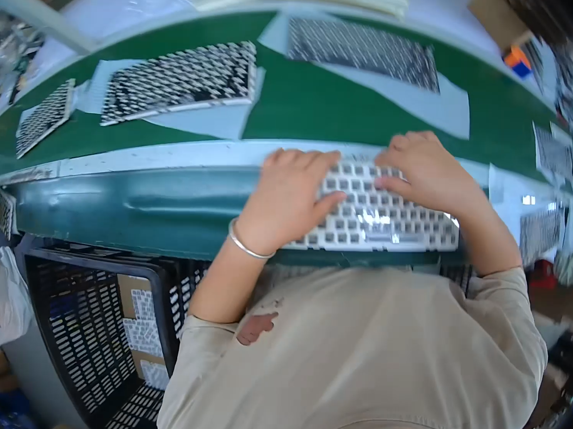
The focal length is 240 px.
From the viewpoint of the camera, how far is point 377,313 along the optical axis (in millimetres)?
210

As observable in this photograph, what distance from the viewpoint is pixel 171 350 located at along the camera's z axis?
0.300m

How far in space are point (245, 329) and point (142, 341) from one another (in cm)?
68.1

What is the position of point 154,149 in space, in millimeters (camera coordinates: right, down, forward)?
(-224, -113, 349)

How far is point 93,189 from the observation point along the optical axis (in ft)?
1.172

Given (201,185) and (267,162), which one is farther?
(201,185)

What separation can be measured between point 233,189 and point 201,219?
0.225 ft

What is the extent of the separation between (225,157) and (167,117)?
0.143 meters

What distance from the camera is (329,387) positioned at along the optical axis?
5.84 inches

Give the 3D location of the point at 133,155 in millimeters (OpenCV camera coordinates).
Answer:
(-271, -108, 350)

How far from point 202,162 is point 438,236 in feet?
1.300

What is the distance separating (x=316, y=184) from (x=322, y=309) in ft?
0.449

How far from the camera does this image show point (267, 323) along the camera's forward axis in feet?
0.801

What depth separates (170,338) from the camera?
0.304 meters

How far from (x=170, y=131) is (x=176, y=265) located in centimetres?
26.1

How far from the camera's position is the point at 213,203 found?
0.343 metres

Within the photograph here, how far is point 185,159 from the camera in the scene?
0.345 m

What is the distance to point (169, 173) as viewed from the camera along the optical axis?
13.64 inches

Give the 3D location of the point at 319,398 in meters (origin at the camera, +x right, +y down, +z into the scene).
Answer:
(0.030, 0.143, 0.141)
